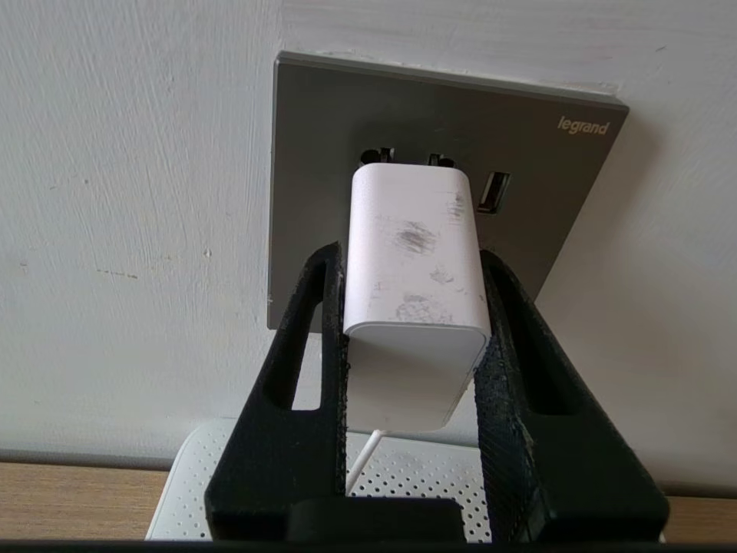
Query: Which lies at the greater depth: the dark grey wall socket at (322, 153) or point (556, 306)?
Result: The more distant is point (556, 306).
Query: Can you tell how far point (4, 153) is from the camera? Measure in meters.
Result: Depth: 0.138 m.
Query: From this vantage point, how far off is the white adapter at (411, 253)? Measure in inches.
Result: Roughly 4.2 in.
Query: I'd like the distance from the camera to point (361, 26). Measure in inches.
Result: The depth is 4.7 in.
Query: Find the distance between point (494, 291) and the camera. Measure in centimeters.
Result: I'd estimate 10.9 cm.
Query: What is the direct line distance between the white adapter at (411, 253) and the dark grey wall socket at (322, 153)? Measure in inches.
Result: ~1.7 in
